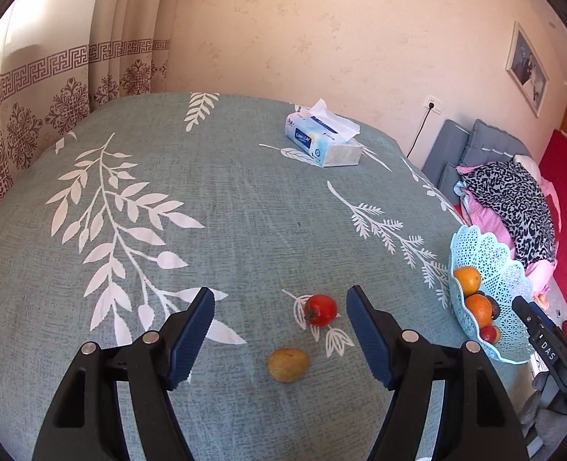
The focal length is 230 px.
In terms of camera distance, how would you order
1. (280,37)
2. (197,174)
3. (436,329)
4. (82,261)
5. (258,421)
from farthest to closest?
(280,37)
(197,174)
(436,329)
(82,261)
(258,421)

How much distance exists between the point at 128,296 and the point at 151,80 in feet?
3.426

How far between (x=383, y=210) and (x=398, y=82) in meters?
1.174

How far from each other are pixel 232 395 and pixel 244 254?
12.6cm

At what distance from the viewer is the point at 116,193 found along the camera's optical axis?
22.1cm

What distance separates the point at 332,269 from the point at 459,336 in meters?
0.184

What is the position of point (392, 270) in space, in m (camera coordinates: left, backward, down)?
(-0.126, -0.247, 0.047)

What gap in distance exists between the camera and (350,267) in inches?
9.32

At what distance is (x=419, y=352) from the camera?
0.061 metres

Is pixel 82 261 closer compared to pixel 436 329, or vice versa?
pixel 82 261

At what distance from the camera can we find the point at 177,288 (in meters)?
0.173

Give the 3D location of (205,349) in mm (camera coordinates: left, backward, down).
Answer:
(56, -147, 86)

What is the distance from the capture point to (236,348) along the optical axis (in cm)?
15.4

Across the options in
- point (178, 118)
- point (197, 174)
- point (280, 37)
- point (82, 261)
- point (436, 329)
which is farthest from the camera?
point (280, 37)

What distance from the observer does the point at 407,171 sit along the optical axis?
1.535 ft

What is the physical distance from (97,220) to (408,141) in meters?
1.621

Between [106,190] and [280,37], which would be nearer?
[106,190]

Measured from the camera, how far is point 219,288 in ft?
0.609

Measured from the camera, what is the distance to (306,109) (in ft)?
1.668

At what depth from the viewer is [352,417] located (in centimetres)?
12.7

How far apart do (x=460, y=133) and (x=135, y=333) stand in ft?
6.068

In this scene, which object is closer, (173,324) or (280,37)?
(173,324)

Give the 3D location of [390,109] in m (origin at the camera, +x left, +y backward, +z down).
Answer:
(-0.629, -1.136, -0.709)
